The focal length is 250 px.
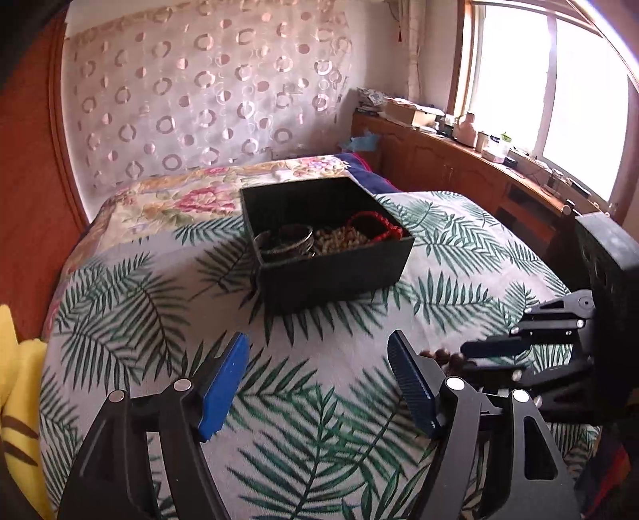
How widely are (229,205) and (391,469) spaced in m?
0.959

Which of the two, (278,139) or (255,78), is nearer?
(255,78)

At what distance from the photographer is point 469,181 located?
3.761ft

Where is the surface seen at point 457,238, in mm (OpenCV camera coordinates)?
(191, -47, 300)

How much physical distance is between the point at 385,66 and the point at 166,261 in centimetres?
245.6

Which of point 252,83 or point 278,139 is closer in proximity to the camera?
point 252,83

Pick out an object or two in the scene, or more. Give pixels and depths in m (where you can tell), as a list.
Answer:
- red cord bracelet (376, 226)
- black open box (328, 256): 0.168 m
- floral quilt (180, 200): 0.920 m

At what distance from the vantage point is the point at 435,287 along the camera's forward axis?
22.9 cm

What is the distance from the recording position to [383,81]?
5.619 ft

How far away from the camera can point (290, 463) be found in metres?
0.114

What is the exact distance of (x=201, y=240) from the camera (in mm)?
263

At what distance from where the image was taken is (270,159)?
6.286 feet

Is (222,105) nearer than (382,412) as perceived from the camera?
No

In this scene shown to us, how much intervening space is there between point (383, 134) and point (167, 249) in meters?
1.881

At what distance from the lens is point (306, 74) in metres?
1.480

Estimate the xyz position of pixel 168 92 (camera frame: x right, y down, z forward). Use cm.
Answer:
(-108.4, -129.8, 115.9)

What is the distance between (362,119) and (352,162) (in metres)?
0.861

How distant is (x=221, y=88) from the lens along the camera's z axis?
1.333m
